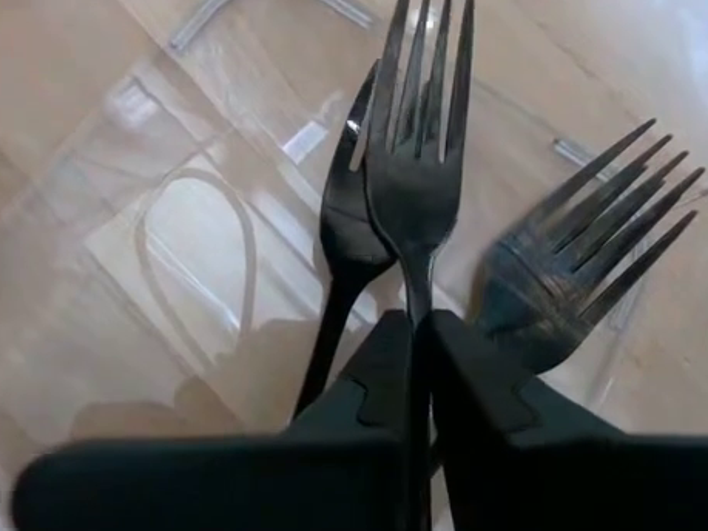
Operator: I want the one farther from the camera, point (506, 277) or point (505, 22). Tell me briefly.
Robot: When point (506, 277) and point (505, 22) are compared by camera distance, the farther is point (505, 22).
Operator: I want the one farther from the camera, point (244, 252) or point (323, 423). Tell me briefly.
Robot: When point (244, 252) and point (323, 423) are compared by camera distance, the farther is point (244, 252).
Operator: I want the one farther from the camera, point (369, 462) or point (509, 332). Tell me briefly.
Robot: When point (369, 462) and point (509, 332) are compared by camera distance, the farther is point (509, 332).
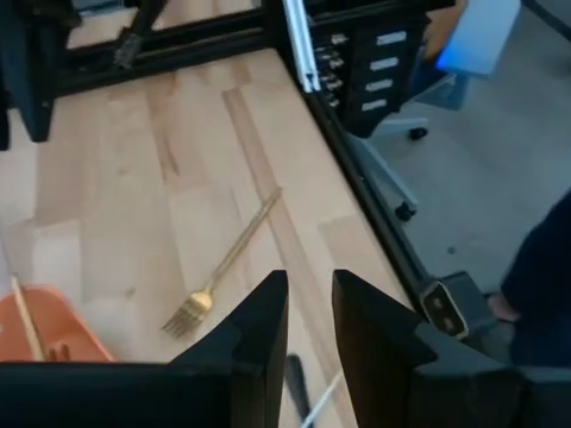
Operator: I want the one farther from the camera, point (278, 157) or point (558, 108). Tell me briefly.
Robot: When point (278, 157) and point (558, 108) are compared by camera distance, the farther is point (558, 108).
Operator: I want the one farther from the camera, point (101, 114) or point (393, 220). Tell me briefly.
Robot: When point (101, 114) and point (393, 220) are compared by camera distance, the farther is point (101, 114).
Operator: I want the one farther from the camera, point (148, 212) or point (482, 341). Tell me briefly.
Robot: When point (148, 212) and point (482, 341) are compared by camera distance, the farther is point (148, 212).
